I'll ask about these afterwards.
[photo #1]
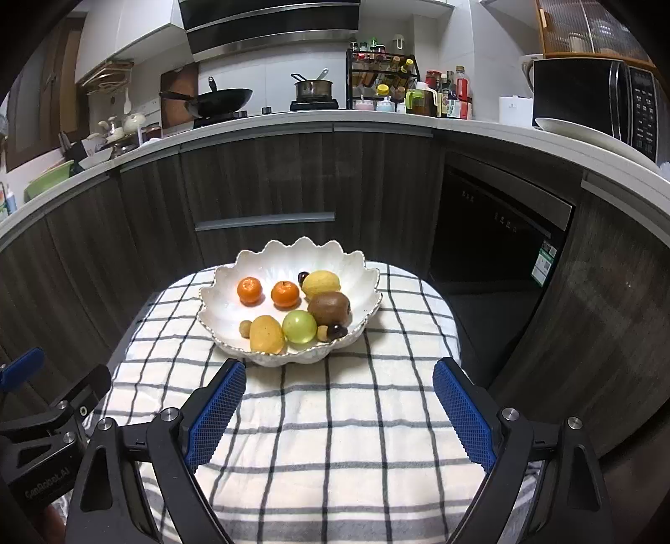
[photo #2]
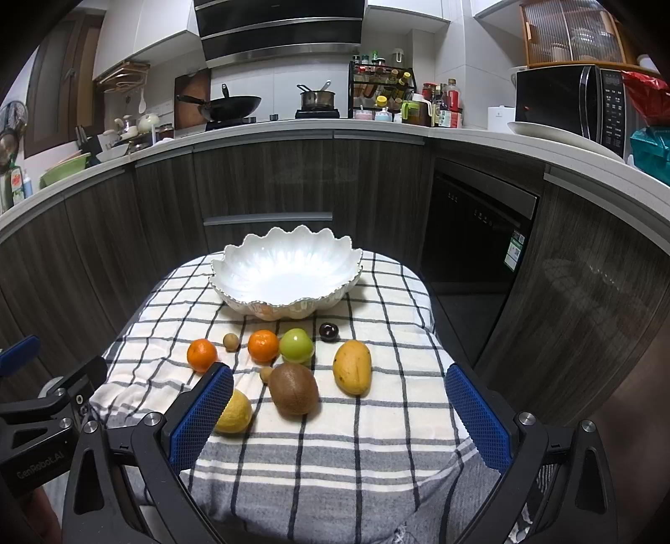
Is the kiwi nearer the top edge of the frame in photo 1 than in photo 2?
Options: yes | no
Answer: yes
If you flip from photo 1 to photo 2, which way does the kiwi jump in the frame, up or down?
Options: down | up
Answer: down
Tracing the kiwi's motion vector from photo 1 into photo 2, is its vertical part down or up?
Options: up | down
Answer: down
